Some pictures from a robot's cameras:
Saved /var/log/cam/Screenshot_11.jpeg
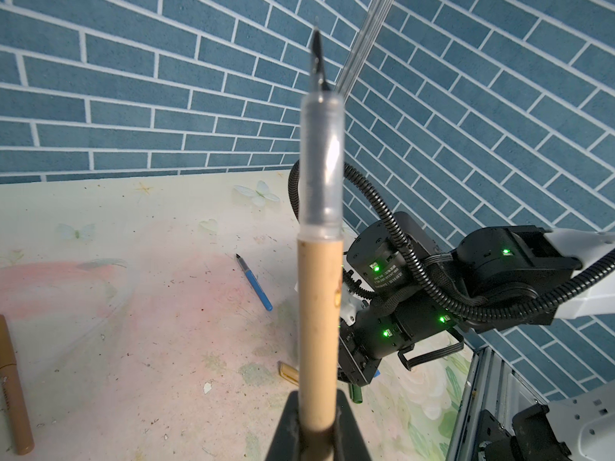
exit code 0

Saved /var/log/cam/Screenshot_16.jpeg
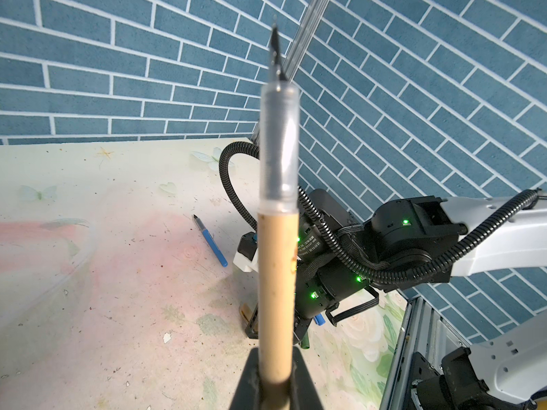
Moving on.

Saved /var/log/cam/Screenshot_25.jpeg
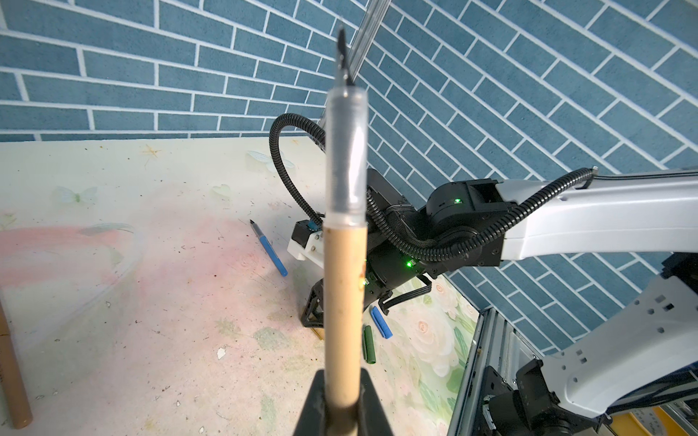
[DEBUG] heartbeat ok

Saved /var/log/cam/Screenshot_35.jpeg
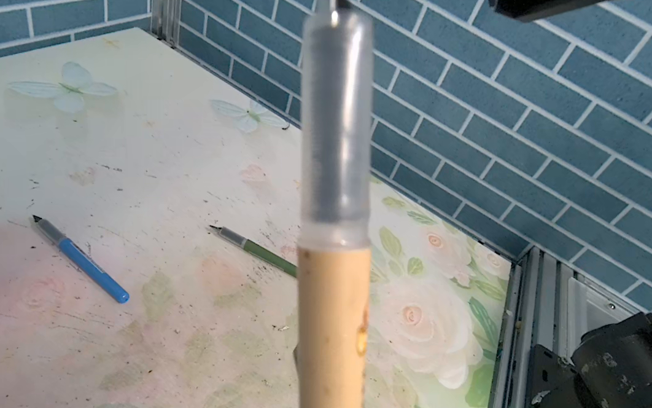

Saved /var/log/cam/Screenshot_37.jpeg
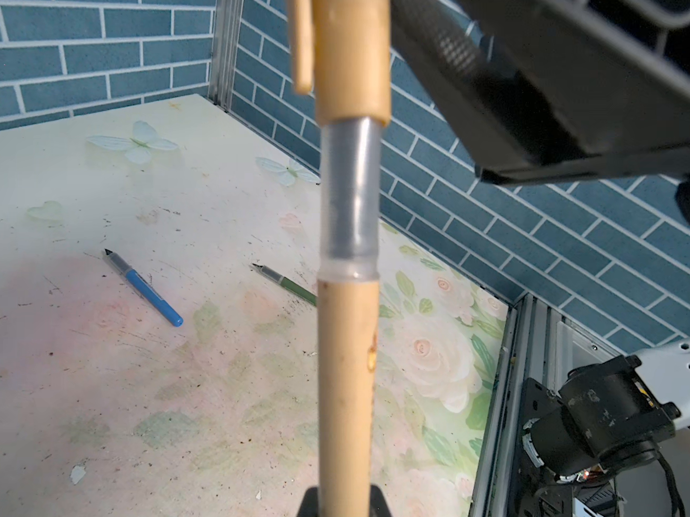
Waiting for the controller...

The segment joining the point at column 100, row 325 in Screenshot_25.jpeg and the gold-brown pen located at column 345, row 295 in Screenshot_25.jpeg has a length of 34 centimeters.
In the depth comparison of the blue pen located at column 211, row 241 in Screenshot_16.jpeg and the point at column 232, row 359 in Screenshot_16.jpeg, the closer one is the point at column 232, row 359 in Screenshot_16.jpeg.
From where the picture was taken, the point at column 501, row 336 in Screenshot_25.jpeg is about 62 centimeters away.
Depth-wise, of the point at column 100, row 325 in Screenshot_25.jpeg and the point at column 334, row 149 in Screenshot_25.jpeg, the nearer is the point at column 334, row 149 in Screenshot_25.jpeg.
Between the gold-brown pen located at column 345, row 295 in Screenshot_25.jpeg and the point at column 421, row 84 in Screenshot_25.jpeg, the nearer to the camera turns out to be the gold-brown pen located at column 345, row 295 in Screenshot_25.jpeg.
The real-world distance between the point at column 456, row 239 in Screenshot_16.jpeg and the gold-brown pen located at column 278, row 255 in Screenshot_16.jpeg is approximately 22 centimeters.
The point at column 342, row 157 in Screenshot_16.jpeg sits 72 centimeters from the camera.
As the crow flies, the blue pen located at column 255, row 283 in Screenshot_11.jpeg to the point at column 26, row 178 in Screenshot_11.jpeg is 38 centimeters.
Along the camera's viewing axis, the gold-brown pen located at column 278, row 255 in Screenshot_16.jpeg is 6 centimeters out.
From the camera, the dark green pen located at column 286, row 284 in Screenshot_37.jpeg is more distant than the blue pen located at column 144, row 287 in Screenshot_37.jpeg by 8 centimeters.
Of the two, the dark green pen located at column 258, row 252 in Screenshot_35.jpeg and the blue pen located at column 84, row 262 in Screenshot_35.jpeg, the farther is the dark green pen.
